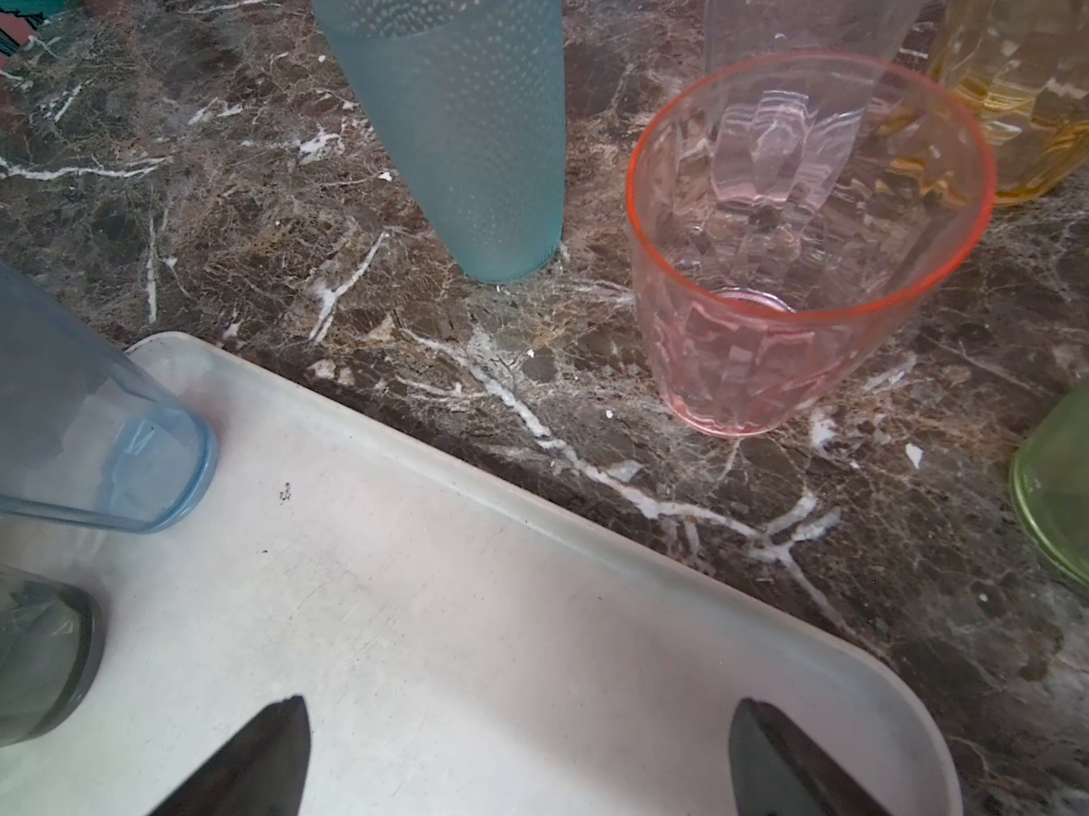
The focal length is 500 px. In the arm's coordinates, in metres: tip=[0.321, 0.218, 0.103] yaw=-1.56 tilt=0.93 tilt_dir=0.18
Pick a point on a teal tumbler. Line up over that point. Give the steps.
Teal tumbler: pixel (449, 53)
Where the gripper would land: (564, 717)
Offset right in the image ~ -0.011 m
Offset up in the image ~ 0.163 m
Image right, in the arm's axes = (cos(yaw), sin(yaw)) = (cos(-1.56), sin(-1.56)) = (0.011, -1.000)
Image up, in the arm's axes = (-sin(yaw), cos(yaw)) = (1.000, 0.011)
Move = offset right * image right + offset up * image up = -0.011 * (0.011, -1.000) + 0.163 * (1.000, 0.011) = (0.163, 0.013) m
New position = tip + move = (0.321, 0.218) + (0.163, 0.013) = (0.484, 0.231) m
Length of the move = sqrt(0.163**2 + 0.013**2) = 0.164 m
Lined up already (within 0.02 m)? 0.164 >= 0.02, so no
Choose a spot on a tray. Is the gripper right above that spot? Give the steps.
Tray: pixel (523, 671)
Where the gripper would land: (564, 717)
Offset right in the image ~ -0.014 m
Offset up in the image ~ 0.013 m
Image right, in the arm's axes = (cos(yaw), sin(yaw)) = (cos(-1.56), sin(-1.56)) = (0.011, -1.000)
Image up, in the arm's axes = (-sin(yaw), cos(yaw)) = (1.000, 0.011)
Move = offset right * image right + offset up * image up = -0.014 * (0.011, -1.000) + 0.013 * (1.000, 0.011) = (0.013, 0.014) m
New position = tip + move = (0.321, 0.218) + (0.013, 0.014) = (0.334, 0.232) m
Length of the move = sqrt(0.013**2 + 0.014**2) = 0.019 m
Lined up (within 0.02 m)? 0.019 < 0.02, so yes
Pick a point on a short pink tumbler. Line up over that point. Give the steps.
Short pink tumbler: pixel (810, 183)
Where the gripper would land: (564, 717)
Offset right in the image ~ 0.095 m
Offset up in the image ~ 0.144 m
Image right, in the arm's axes = (cos(yaw), sin(yaw)) = (cos(-1.56), sin(-1.56)) = (0.011, -1.000)
Image up, in the arm's axes = (-sin(yaw), cos(yaw)) = (1.000, 0.011)
Move = offset right * image right + offset up * image up = 0.095 * (0.011, -1.000) + 0.144 * (1.000, 0.011) = (0.145, -0.093) m
New position = tip + move = (0.321, 0.218) + (0.145, -0.093) = (0.466, 0.125) m
Length of the move = sqrt(0.145**2 + (-0.093)**2) = 0.172 m
Lined up already (within 0.02 m)? 0.172 >= 0.02, so no
